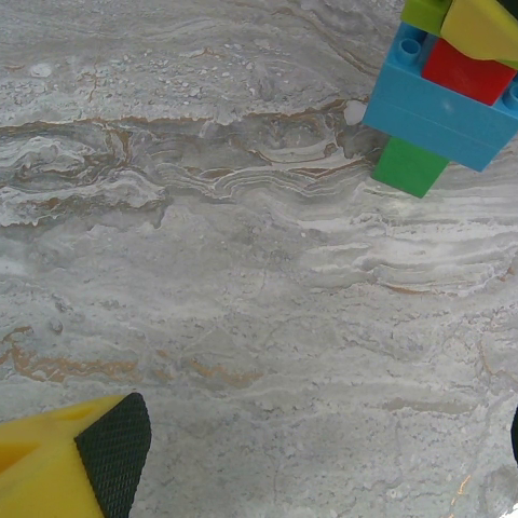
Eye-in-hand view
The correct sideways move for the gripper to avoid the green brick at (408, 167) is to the left.
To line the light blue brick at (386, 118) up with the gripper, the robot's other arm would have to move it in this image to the left.
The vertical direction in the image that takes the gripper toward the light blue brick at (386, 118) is up.
